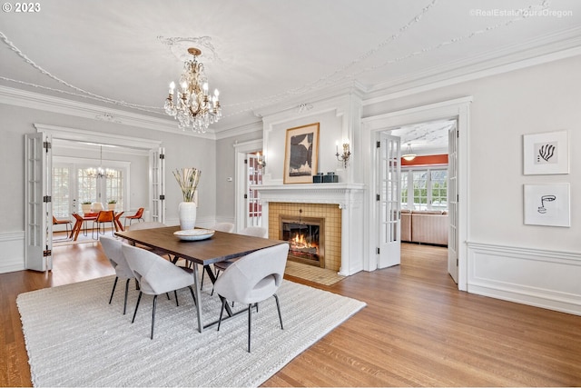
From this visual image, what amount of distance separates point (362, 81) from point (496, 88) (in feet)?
5.05

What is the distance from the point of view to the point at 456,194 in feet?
11.9

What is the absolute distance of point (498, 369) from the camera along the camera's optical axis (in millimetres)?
1853

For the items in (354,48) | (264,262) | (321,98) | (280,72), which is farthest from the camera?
(321,98)

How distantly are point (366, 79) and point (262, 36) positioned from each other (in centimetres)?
167

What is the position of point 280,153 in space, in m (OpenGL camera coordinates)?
(-0.18, 0.72, -4.82)

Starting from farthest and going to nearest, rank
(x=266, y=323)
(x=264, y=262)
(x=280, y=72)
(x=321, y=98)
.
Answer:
(x=321, y=98)
(x=280, y=72)
(x=266, y=323)
(x=264, y=262)

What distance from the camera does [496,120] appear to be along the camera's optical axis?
3.11 meters

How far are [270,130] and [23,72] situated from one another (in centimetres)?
339

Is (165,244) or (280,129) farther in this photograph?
(280,129)

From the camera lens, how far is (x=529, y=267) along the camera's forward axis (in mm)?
2938

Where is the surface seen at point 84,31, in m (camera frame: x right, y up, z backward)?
(-1.93, 1.53, -2.58)

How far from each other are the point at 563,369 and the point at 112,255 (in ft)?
12.1

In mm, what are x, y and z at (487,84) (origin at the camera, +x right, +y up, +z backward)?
(2281, 1269, -3174)

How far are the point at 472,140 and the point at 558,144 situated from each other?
749 millimetres

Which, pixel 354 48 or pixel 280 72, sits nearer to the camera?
pixel 354 48

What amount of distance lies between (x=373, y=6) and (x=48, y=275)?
17.2ft

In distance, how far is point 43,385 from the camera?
1.67m

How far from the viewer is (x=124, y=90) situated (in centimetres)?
410

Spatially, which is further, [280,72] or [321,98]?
[321,98]

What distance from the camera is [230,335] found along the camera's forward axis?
226cm

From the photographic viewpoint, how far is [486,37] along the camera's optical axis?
2.77 m

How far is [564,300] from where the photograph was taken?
108 inches
